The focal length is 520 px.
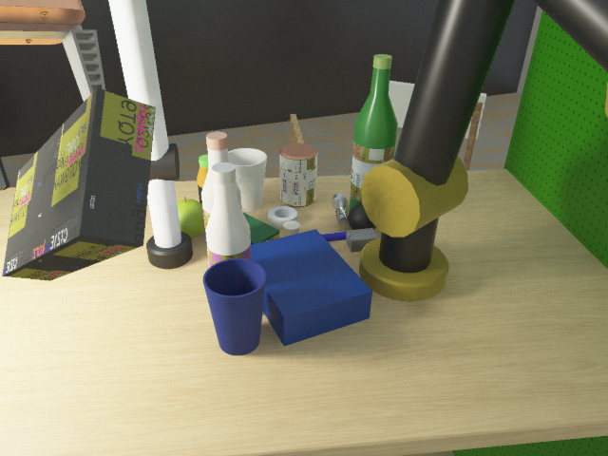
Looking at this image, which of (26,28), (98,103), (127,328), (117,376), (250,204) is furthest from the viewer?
(250,204)

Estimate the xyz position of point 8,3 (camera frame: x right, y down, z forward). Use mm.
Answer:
(-194, -147, 337)

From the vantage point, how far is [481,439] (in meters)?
0.605

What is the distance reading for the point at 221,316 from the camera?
2.133ft

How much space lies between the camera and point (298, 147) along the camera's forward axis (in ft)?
3.315

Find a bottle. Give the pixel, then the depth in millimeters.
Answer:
(373,128), 893 millimeters

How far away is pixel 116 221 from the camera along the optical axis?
29.1cm

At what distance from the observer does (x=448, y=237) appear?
0.947m

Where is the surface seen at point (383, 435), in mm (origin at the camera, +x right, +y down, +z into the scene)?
(91, 239, 594)

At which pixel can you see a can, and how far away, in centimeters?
[298, 175], 99.0 centimeters

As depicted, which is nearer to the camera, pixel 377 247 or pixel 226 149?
pixel 226 149

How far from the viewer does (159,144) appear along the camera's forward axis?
74.6cm

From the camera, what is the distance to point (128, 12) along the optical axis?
62.2 centimetres

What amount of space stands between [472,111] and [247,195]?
18.56 inches

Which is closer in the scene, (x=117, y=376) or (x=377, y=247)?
(x=117, y=376)

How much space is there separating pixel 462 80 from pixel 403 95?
1.503m

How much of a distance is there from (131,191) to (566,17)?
0.424 metres

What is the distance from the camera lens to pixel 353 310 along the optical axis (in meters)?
0.735

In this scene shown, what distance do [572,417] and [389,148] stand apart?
50.5 centimetres

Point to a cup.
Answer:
(236,311)
